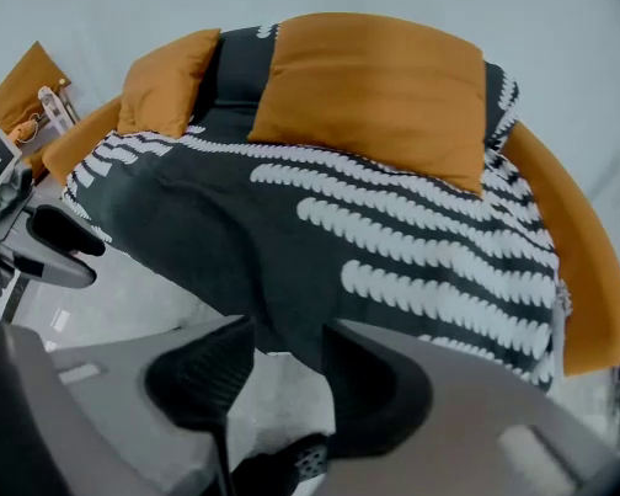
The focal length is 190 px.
Comparing point x=309, y=341 with point x=228, y=211, the nearer to the camera is point x=309, y=341.
Comparing point x=256, y=185 with the blanket located at x=388, y=245, the nearer to the camera is the blanket located at x=388, y=245.
The camera's distance to point x=306, y=102 comes out to 0.31 m.
From where the picture was taken, point x=438, y=196 is about 0.30 m away.
The direct distance between point x=256, y=185 and point x=420, y=154 works out to 0.31 m.
From the viewpoint of this photo, point x=190, y=64 is 0.33 m away.
